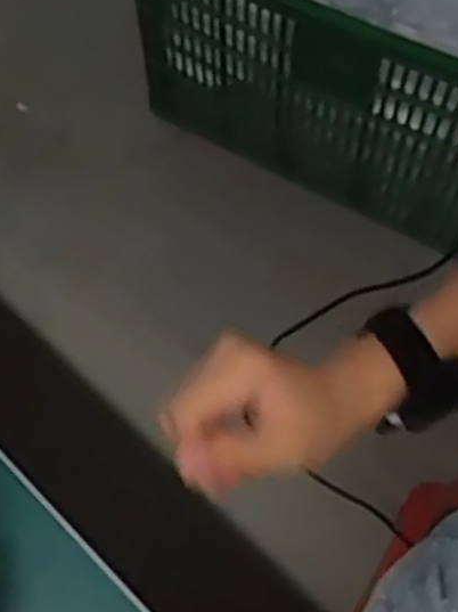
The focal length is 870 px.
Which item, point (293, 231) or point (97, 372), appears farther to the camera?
point (293, 231)

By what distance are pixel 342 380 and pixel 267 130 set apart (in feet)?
2.85

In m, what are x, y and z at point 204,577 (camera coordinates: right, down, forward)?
(-0.028, 0.318, 1.085)

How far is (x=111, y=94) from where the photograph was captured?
1.77m

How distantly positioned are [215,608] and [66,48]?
1.14 m

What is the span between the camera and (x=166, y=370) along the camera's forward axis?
50.31 inches

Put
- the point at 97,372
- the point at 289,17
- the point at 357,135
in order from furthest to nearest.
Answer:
the point at 97,372 → the point at 357,135 → the point at 289,17

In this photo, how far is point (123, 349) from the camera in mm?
1278

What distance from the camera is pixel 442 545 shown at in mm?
562

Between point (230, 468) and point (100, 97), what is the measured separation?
1477 mm

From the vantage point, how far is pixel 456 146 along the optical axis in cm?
107.1

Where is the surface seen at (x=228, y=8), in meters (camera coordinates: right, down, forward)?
(-0.001, -0.385, 1.088)

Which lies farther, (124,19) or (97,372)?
(124,19)

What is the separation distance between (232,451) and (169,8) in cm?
90.3

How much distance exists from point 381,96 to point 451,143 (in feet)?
0.36

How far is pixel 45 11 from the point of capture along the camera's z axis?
1681 millimetres

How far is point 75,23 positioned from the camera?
1.69 meters

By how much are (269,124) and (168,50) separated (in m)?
0.19

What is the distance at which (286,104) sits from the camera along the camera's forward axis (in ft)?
3.90

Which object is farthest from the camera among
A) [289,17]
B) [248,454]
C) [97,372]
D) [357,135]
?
[97,372]

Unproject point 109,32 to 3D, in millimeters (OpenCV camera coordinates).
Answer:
(-241, -553, 1707)

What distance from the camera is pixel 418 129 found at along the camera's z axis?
1.09m

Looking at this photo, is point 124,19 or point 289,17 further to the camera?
point 124,19
